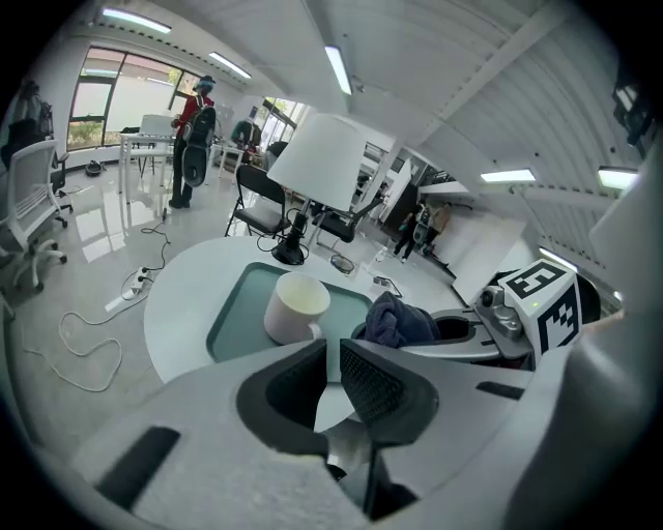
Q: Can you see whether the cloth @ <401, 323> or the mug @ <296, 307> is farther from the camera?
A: The mug.
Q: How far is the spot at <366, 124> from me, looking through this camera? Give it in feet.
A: 10.6 feet.
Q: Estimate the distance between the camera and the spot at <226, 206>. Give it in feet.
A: 6.4 feet.
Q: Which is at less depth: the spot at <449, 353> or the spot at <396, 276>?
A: The spot at <449, 353>.
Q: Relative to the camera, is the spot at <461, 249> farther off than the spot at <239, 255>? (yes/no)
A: Yes.
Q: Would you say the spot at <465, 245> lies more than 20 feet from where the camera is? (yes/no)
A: No.
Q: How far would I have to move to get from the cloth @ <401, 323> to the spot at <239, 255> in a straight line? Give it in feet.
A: 1.2 feet.
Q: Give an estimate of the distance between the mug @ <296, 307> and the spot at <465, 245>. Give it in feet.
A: 17.7 feet.
